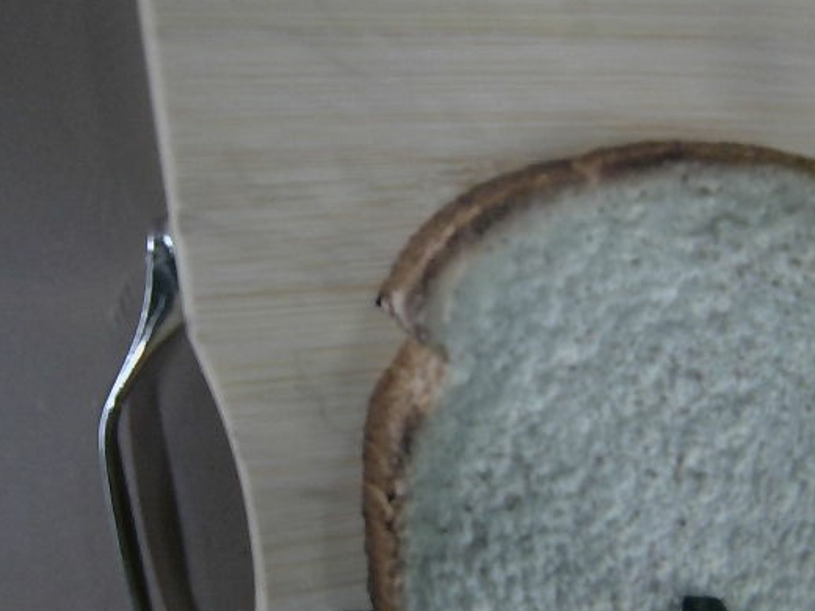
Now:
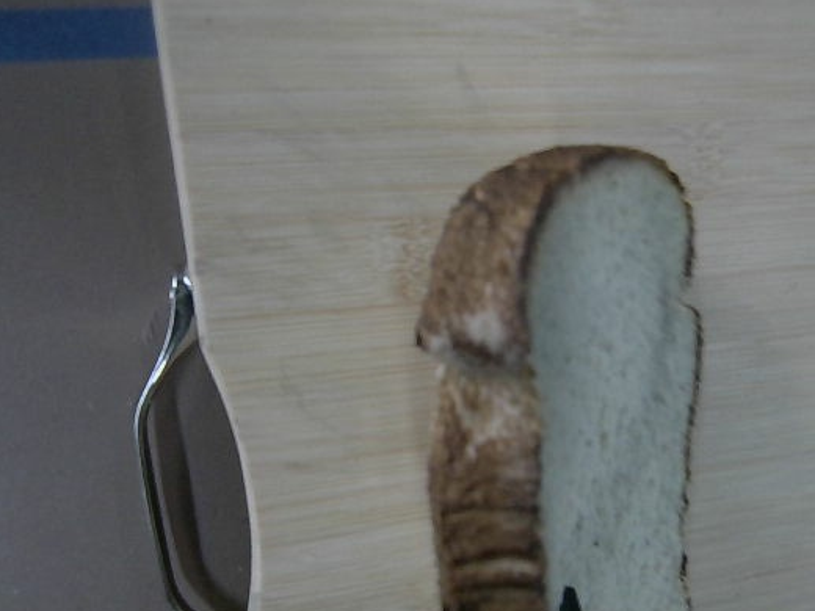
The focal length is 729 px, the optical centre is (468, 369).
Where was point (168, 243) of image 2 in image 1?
[144, 189]
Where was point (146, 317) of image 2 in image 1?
[115, 289]
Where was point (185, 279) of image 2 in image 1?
[166, 239]
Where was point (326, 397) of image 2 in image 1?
[356, 403]
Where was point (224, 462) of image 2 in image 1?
[220, 481]
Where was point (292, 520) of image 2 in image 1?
[307, 561]
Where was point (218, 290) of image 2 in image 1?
[211, 256]
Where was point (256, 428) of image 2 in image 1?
[261, 443]
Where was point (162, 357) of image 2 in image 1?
[135, 345]
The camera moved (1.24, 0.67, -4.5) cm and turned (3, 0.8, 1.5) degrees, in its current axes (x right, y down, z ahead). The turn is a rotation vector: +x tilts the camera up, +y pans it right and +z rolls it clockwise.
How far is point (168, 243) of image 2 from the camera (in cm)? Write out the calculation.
Match in image 1: (144, 189)
Lens distortion: small
Corrected for the turn = (144, 189) rotated by (-3, -0.8, -1.5) degrees = (131, 237)
Disparity in x = 131 - 168 = -37 px
Pixels from centre = 131 - 468 = -337 px
Depth = (focal length × move right - pixels from centre × move ahead) / disparity = (729 × 1.24 - (-337) × (-4.5)) / (-37) = (903.96 - 1516.5) / (-37) = -612.54 / (-37) = 16.6 cm
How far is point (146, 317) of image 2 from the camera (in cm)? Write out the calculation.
Match in image 1: (115, 289)
Lens distortion: small
Corrected for the turn = (115, 289) rotated by (-3, -0.8, -1.5) degrees = (102, 336)
Disparity in x = 102 - 146 = -44 px
Pixels from centre = 102 - 468 = -366 px
Depth = (focal length × move right - pixels from centre × move ahead) / disparity = (729 × 1.24 - (-366) × (-4.5)) / (-44) = (903.96 - 1647) / (-44) = -743.04 / (-44) = 16.9 cm
